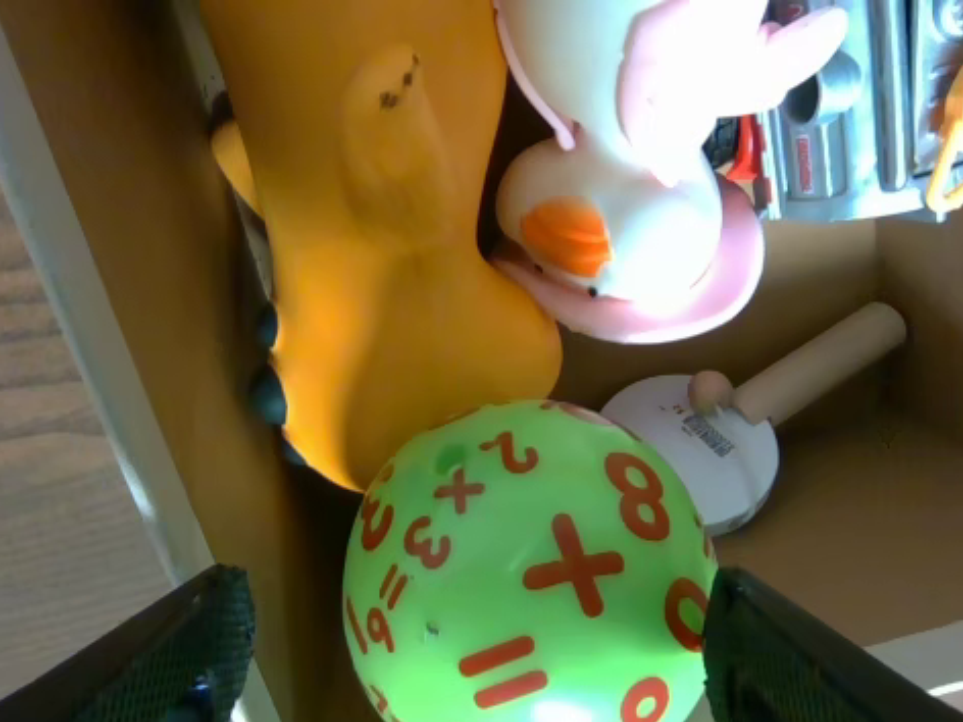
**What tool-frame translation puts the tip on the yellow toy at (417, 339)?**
0.9 cm left, 1.9 cm up, 5.0 cm forward

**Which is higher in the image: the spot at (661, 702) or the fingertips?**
the fingertips

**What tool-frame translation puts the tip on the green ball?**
1.0 cm right, 0.7 cm up, 0.1 cm back

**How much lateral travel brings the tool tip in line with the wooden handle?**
11.0 cm right

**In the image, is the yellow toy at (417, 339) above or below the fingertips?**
above

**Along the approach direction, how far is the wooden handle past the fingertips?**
approx. 10.1 cm

